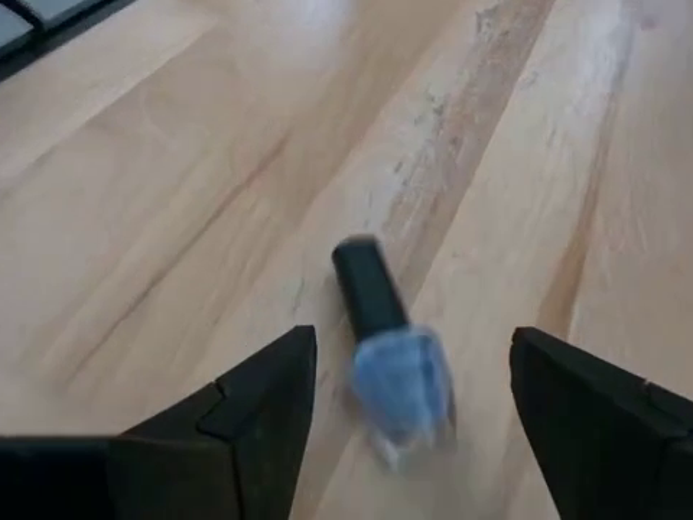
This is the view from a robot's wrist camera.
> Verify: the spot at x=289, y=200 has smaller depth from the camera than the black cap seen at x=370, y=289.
no
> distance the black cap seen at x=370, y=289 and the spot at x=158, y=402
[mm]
63
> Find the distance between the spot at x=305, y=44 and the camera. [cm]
22.1
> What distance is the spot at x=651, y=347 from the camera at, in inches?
5.4
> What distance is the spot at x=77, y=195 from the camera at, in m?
0.158
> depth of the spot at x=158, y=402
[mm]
120
